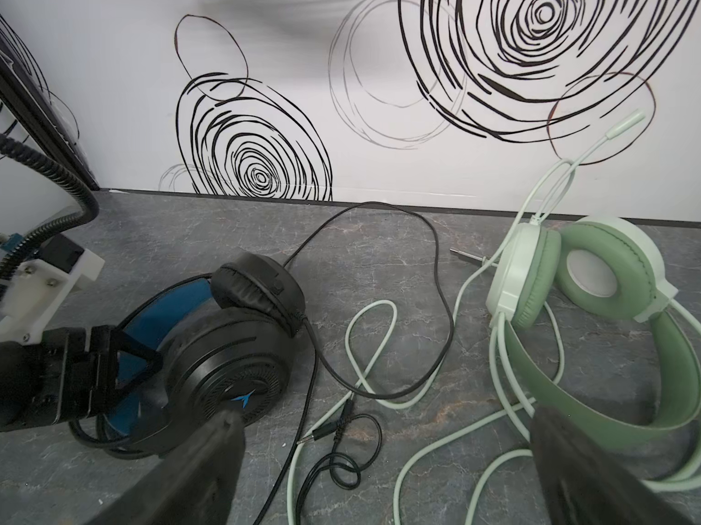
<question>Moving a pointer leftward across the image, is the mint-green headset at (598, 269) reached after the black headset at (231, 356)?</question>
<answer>no</answer>
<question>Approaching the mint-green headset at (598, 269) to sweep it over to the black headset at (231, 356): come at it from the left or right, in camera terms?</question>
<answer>right</answer>
